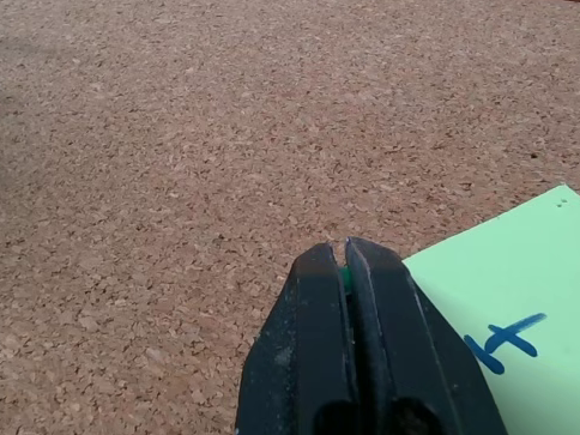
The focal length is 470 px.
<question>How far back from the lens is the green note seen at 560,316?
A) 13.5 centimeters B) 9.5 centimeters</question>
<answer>B)</answer>
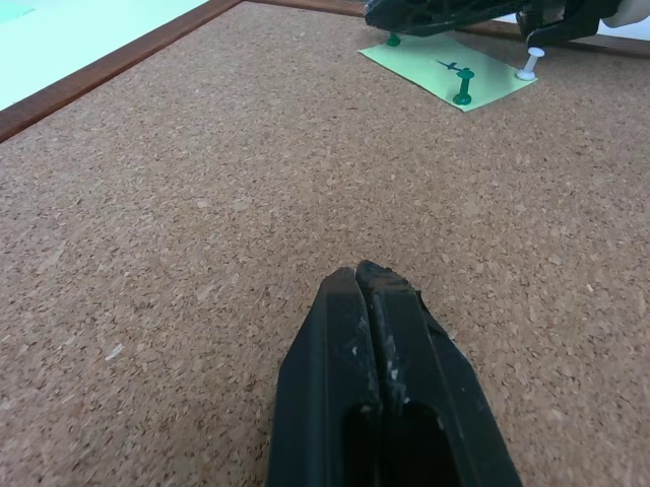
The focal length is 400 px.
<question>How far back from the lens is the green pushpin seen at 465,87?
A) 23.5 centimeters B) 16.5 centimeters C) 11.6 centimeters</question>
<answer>B)</answer>
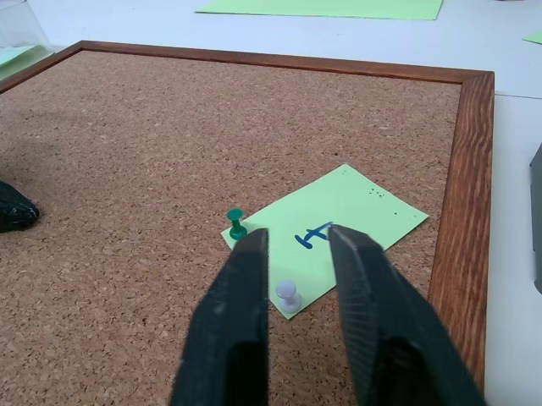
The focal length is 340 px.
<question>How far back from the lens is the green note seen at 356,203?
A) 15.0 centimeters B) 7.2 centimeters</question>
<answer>A)</answer>
